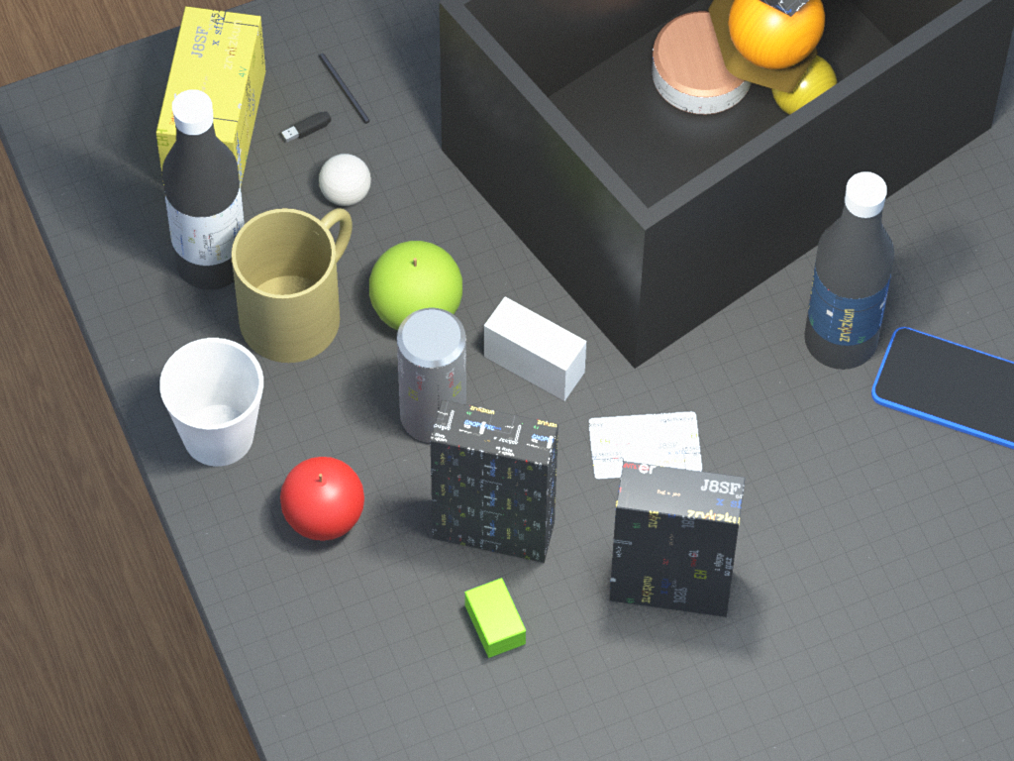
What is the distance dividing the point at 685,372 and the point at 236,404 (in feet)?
1.191

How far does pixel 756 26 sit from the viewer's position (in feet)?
9.932

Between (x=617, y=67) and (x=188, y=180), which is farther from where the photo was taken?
(x=617, y=67)

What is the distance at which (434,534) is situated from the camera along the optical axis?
118.39 inches

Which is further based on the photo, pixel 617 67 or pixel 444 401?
pixel 617 67

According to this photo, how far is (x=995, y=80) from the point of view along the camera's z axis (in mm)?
3127

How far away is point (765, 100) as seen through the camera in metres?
3.208

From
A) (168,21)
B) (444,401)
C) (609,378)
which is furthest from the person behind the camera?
(168,21)

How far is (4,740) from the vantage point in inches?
143.98

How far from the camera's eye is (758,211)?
3.010 m

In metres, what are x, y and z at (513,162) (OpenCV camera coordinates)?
(0.005, -0.174, 3.055)

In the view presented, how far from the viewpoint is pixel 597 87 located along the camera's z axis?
321.3cm

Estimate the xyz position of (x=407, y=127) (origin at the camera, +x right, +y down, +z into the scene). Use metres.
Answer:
(-0.083, -0.212, 3.197)

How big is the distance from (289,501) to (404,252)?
23.2 centimetres

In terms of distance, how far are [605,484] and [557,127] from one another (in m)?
0.297

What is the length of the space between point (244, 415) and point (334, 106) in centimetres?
35.5

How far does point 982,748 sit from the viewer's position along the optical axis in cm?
293.3

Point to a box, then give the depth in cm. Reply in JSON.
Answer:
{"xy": [675, 538], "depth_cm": 287.6}
